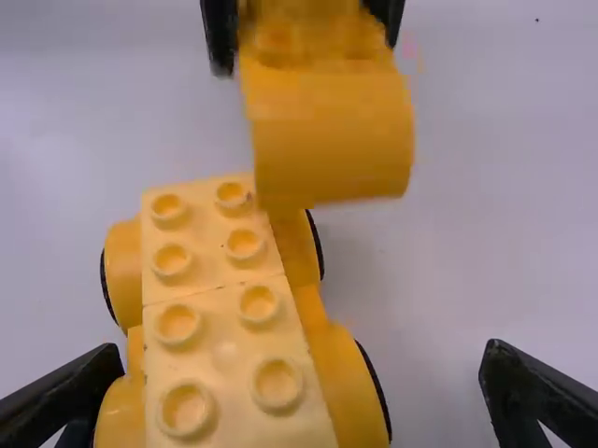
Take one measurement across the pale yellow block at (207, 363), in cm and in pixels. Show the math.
Actual size ≈ 3.1 cm
Opposite edges: (145, 365), (311, 361)
Apparent size = √((311 − 145)² + (365 − 361)²) = 166 px
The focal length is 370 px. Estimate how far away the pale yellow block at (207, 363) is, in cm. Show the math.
Distance from the camera = focal length × actual size ÷ apparent size = 370 × 3.1 ÷ 166 = 6.9 cm
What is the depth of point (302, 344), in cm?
7.1
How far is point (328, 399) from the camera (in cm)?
7.3
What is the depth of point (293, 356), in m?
0.070
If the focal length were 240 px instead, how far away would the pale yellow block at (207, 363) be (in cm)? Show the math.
Distance from the camera = focal length × actual size ÷ apparent size = 240 × 3.1 ÷ 166 = 4.5 cm
